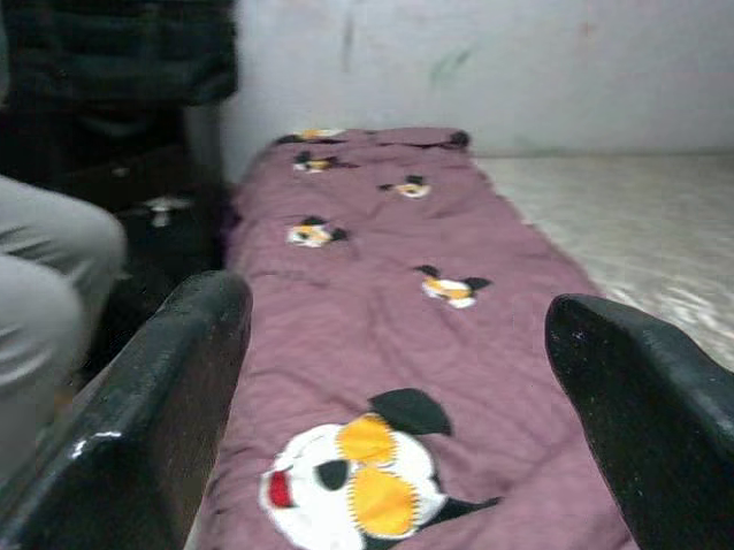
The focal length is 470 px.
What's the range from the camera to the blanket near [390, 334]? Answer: 67.8 cm
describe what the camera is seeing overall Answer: A long mauve cloth with cartoon animal face patches is laid out between two black gripper fingers. Someone's knees in light grey clothing show at the left edge, with dark items behind them. A pale wall with a few smudges is in the background.
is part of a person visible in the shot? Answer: Yes, someone's legs are partly in view on the left.
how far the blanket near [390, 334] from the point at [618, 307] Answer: 59.8 cm
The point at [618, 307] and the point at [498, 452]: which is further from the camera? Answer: the point at [498, 452]
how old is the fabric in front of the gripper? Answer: Can't tell from the photo.
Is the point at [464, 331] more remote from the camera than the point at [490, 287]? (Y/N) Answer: N
